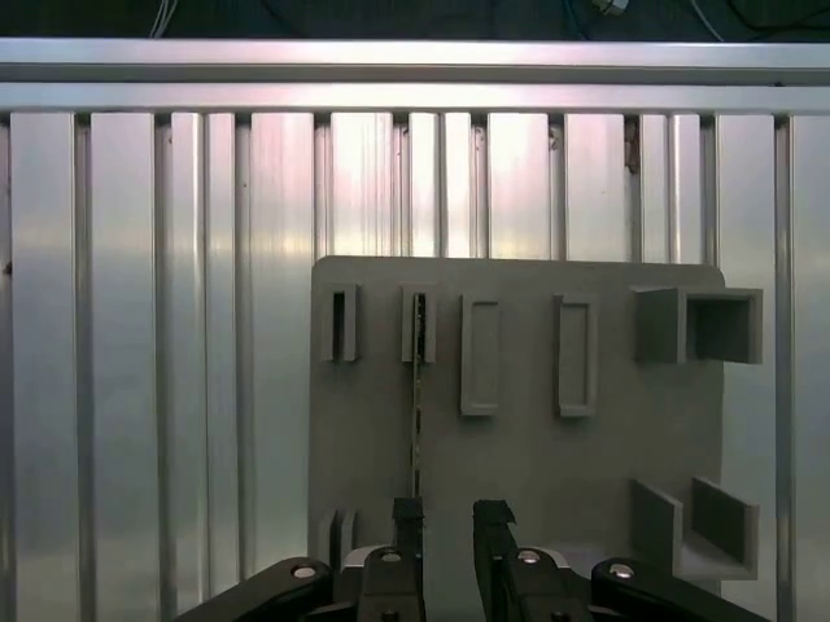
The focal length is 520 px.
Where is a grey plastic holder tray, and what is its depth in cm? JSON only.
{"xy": [572, 388], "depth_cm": 24.5}
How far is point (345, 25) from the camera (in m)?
1.075
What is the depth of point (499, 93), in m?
0.259
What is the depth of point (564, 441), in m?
0.253
